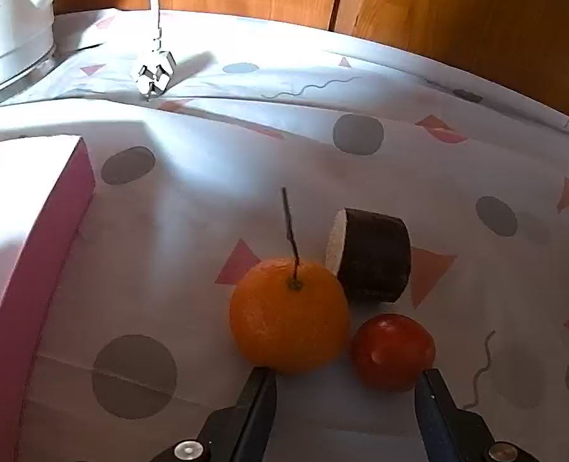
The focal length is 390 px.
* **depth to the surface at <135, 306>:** 5 inches
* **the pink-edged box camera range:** 5 inches
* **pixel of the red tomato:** <393, 351>
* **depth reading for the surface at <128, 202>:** 7 inches
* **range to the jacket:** not in frame
